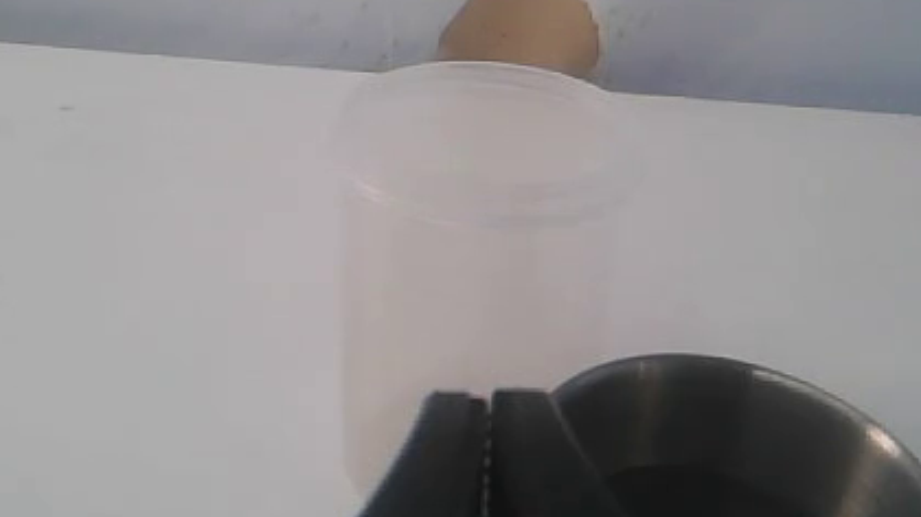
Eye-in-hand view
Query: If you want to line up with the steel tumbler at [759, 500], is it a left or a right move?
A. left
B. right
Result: B
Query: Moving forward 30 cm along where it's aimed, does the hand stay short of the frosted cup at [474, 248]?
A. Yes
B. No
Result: B
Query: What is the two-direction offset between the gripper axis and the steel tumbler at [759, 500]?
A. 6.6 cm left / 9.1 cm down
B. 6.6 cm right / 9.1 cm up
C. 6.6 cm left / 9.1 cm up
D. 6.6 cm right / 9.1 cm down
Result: D
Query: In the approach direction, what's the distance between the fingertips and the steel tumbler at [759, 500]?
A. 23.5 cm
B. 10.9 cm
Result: B
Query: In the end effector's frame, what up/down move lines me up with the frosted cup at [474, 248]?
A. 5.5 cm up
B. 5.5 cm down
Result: B
